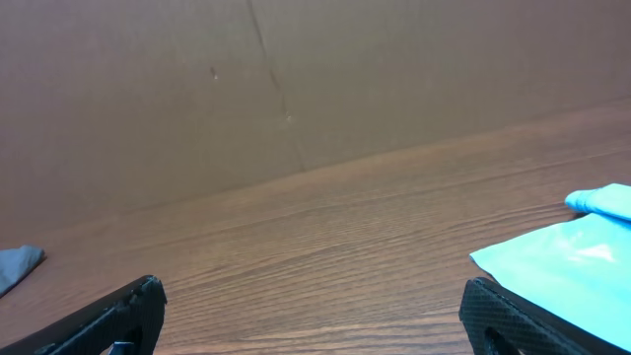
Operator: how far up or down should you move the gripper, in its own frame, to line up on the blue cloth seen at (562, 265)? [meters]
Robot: 0.124 metres down
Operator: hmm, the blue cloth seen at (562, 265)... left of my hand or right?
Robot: right
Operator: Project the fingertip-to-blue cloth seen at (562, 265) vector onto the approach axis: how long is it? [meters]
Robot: 0.159 metres
